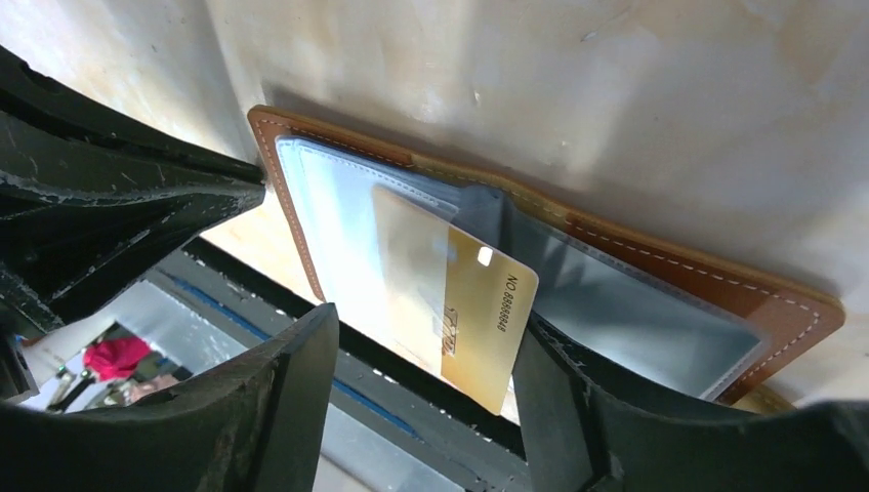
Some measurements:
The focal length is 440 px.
For alignment with the gold card @ x=457, y=284, would you move the gripper left or right?
(A) right
(B) left
A
For the next grasp on the brown cover @ x=791, y=312, shift left or shift right?
(A) left
(B) right
B
